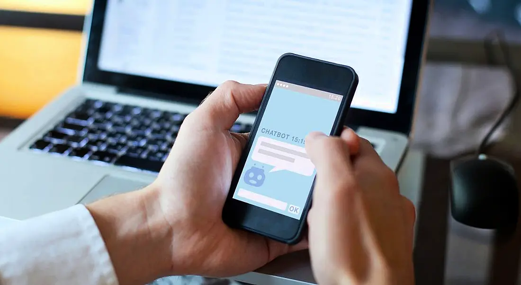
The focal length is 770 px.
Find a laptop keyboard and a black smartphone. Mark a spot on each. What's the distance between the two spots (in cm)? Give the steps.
Laptop keyboard: pixel (118, 135), depth: about 64.7 cm
Black smartphone: pixel (283, 146), depth: about 53.0 cm
Difference in the image plane: about 13.7 cm
Depth difference = 64.7 - 53.0 = 11.7 cm
Straight-line distance = sqrt(difference in the image plane^2 + depth difference^2) = sqrt(13.7^2 + 11.7^2) = 18.0 cm
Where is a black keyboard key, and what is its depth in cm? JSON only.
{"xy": [139, 163], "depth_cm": 60.8}
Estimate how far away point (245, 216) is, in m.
0.521
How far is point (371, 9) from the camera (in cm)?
63.4
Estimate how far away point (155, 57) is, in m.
0.691
